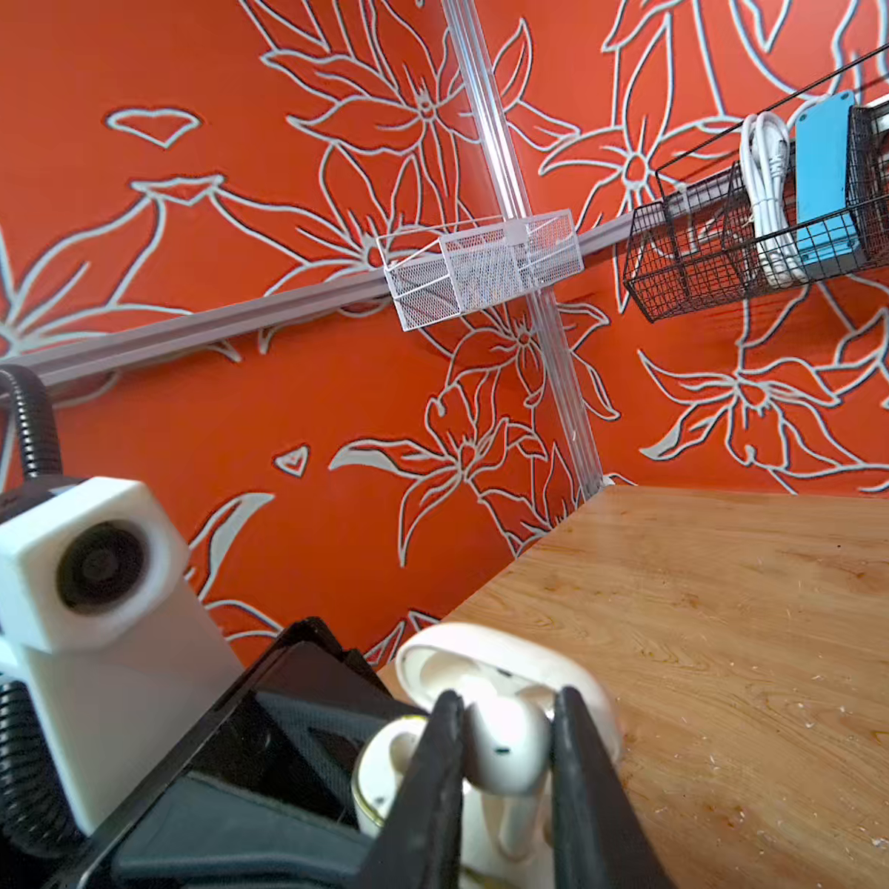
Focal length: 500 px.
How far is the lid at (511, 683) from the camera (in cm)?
11.4
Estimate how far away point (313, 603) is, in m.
0.621
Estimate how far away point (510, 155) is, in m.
0.837
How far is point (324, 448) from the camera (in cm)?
64.1
